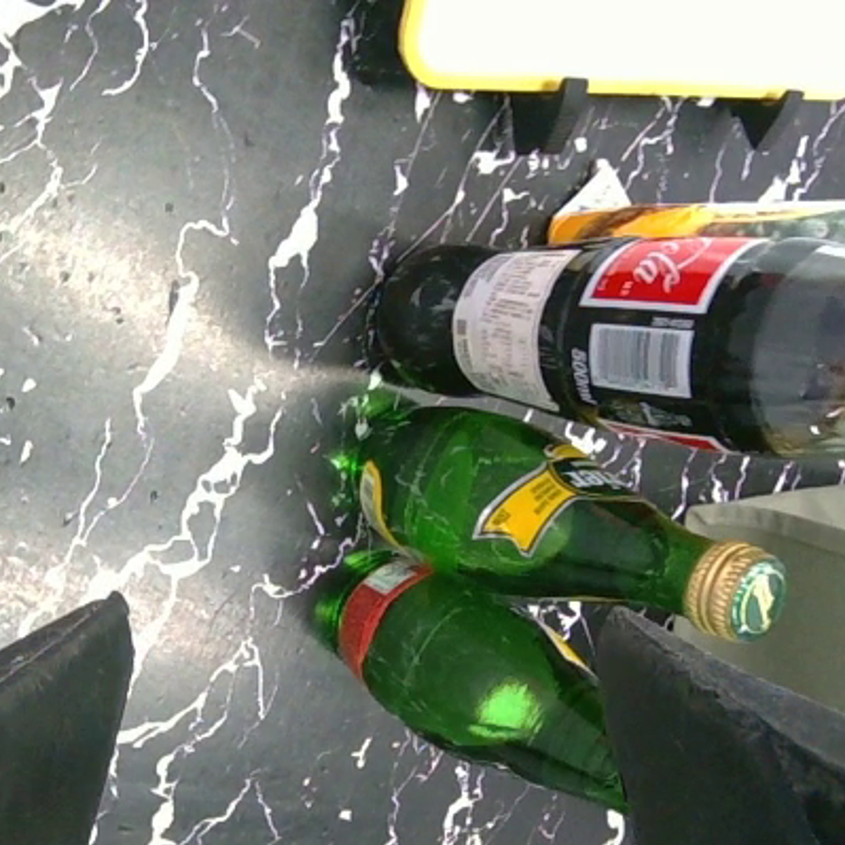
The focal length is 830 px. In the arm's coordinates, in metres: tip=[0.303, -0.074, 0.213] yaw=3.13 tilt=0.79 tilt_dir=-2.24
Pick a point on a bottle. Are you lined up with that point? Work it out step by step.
Bottle: pixel (477, 678)
Where the gripper would land, going straight down: (92, 444)
Gap right in the picture: about 0.105 m
Gap up in the picture: about -0.080 m
Picture right, in the arm's axes = (cos(yaw), sin(yaw)) = (cos(3.13), sin(3.13)) = (-1.000, 0.012)
Picture up, in the arm's axes = (-sin(yaw), cos(yaw)) = (-0.012, -1.000)
Move = gap right * picture right + gap up * picture up = 0.105 * (-1.000, 0.012) + (-0.080) * (-0.012, -1.000) = (-0.104, 0.081) m
New position = tip + move = (0.303, -0.074) + (-0.104, 0.081) = (0.199, 0.007) m
Length of the move = sqrt((-0.104)^2 + 0.081^2) = 0.132 m
Lined up (within 0.02 m)? 0.132 >= 0.02, so no
